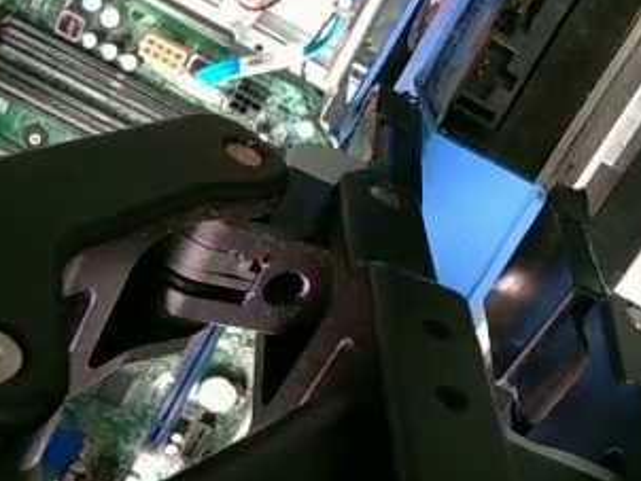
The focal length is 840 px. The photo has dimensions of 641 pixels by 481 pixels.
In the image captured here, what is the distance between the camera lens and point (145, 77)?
0.389m

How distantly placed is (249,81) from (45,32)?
9.0cm

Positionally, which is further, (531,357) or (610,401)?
(531,357)

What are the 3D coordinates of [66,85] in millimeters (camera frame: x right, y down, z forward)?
(-112, -69, 390)

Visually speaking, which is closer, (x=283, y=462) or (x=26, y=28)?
(x=283, y=462)

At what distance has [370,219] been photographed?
107 millimetres

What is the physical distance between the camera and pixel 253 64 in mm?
337

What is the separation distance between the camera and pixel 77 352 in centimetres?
9.5

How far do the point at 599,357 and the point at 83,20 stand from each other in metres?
0.325

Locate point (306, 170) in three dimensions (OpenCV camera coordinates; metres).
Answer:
(-0.002, -0.010, 0.122)

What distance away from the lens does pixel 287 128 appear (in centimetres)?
39.4

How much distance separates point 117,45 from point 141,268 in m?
0.302

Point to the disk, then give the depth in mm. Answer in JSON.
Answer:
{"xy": [484, 248], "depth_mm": 137}

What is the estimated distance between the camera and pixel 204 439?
457 millimetres

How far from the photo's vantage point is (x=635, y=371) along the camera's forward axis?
0.106m

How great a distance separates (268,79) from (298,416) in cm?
31.9

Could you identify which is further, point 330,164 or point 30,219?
point 330,164

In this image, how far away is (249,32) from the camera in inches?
15.35
